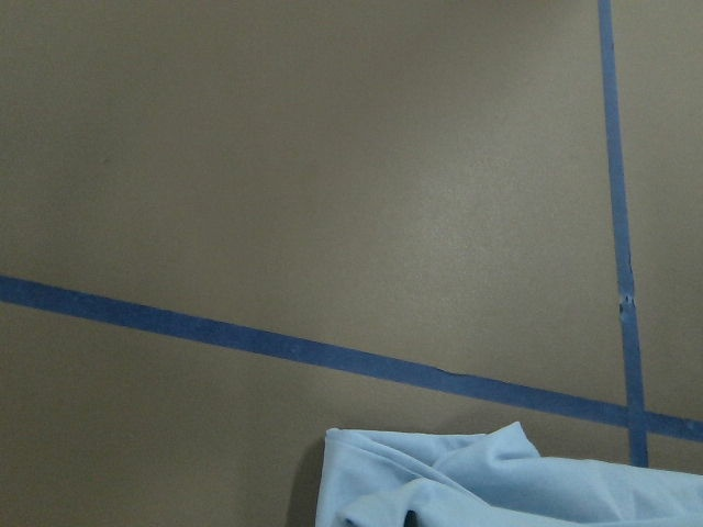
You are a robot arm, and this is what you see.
Q1. Tell me how far into the scene pixel (124, 184) sits, measured from the camera. A rough figure will do. Tell me briefly.
A1. It's 23 centimeters away.

Q2. How far back from the lens is pixel (12, 88)? A rough figure will do. Tell me briefly.
A2. 23 centimeters.

Q3. Is pixel (408, 394) at a shallower depth than pixel (681, 342)?
A3. Yes

